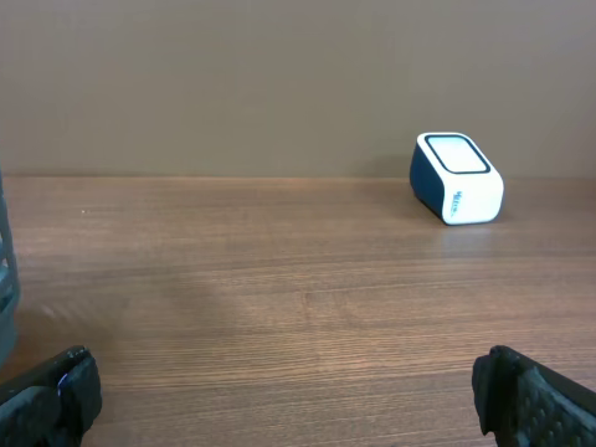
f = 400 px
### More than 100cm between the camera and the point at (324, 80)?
no

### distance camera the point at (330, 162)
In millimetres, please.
Roughly 645mm.

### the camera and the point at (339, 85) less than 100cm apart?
yes

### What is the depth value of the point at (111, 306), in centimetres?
Somewhere near 36.0cm.

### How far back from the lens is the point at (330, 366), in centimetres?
That's 31.7cm.

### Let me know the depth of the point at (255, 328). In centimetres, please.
That's 34.8cm.

